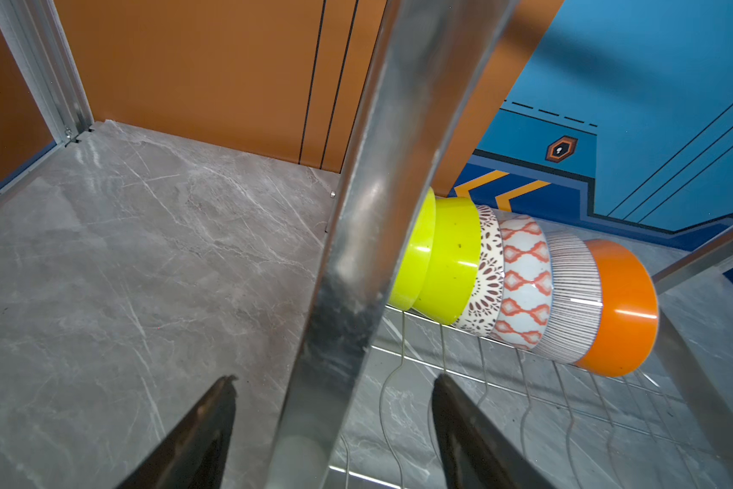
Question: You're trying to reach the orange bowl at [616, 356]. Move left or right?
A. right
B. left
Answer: A

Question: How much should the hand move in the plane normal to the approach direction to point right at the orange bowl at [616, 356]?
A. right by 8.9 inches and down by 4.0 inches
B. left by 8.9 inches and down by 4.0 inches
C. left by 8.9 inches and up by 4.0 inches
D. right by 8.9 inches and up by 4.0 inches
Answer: A

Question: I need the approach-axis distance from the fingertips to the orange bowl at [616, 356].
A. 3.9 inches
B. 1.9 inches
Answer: A

